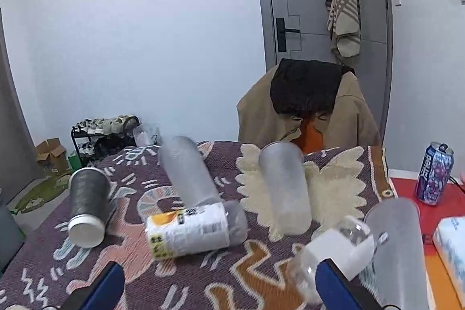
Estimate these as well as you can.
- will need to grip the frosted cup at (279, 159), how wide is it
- Just about 6.3 centimetres.
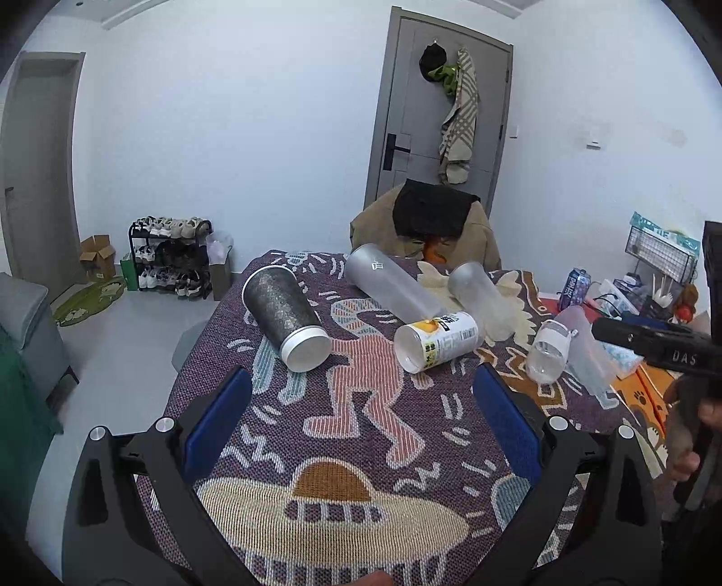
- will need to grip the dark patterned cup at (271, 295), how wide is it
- Just about 6.8 centimetres.
